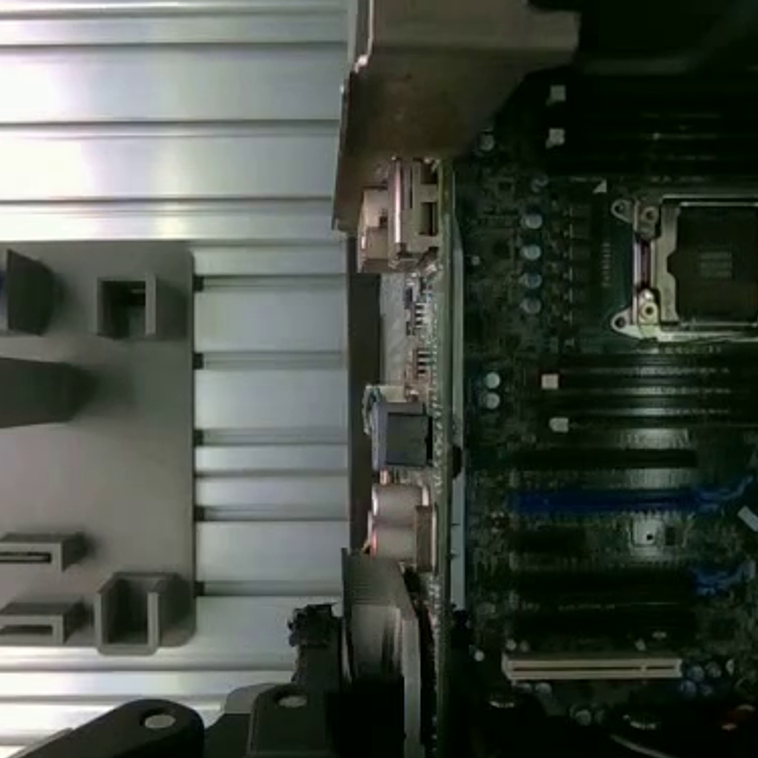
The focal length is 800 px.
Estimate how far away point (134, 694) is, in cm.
42.0
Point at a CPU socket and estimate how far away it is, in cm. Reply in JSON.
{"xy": [718, 249], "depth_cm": 38.8}
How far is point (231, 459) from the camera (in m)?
0.41
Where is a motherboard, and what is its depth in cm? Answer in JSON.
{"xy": [724, 306], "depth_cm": 39.0}
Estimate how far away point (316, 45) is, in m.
0.40
